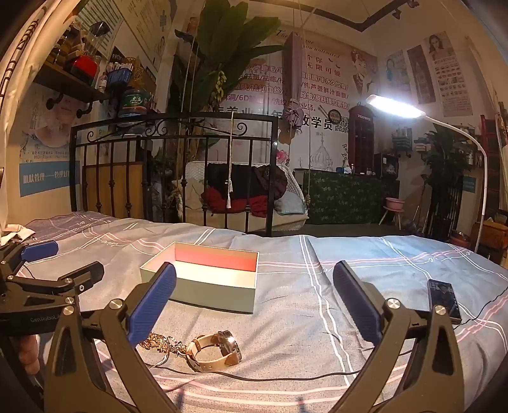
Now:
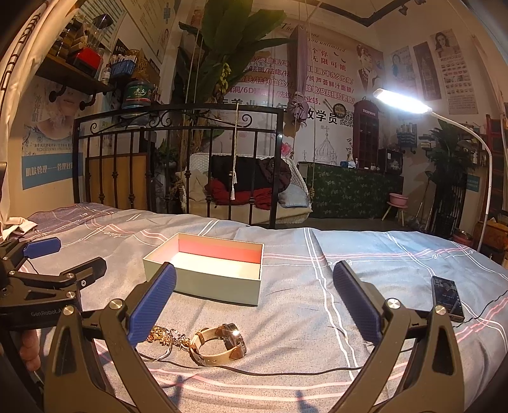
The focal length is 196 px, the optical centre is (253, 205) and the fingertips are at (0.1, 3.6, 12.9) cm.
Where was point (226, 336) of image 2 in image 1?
[222, 343]
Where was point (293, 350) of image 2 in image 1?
[288, 356]
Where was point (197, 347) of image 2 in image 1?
[194, 353]
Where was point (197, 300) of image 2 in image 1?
[193, 308]
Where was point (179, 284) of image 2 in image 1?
[176, 292]
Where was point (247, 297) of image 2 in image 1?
[242, 305]
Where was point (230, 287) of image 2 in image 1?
[225, 295]
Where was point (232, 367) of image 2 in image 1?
[228, 373]
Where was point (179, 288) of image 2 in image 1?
[175, 296]
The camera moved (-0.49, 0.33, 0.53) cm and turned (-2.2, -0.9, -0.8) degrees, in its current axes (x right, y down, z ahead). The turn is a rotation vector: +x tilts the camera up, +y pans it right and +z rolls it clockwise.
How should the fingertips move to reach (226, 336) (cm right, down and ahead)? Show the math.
Same point in image 1: (222, 343)
Lens distortion: too large to triangulate
Depth by eye ≈ 19.2 cm
Right of the camera ≈ -3.1 cm
Down from the camera ≈ 15.4 cm
Offset = (right, down, depth) − fingertips = (-3.1, 15.4, 19.2) − (0.1, 3.6, 12.9) = (-3.2, 11.8, 6.3) cm
Would closing now pinch that exact spot? no
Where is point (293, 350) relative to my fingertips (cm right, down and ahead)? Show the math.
Same point in image 1: (288, 356)
Lens distortion: too large to triangulate
Depth by eye ≈ 17.3 cm
Right of the camera ≈ 4.6 cm
Down from the camera ≈ 16.3 cm
Offset = (right, down, depth) − fingertips = (4.6, 16.3, 17.3) − (0.1, 3.6, 12.9) = (4.5, 12.7, 4.4) cm
Would closing now pinch that exact spot? no
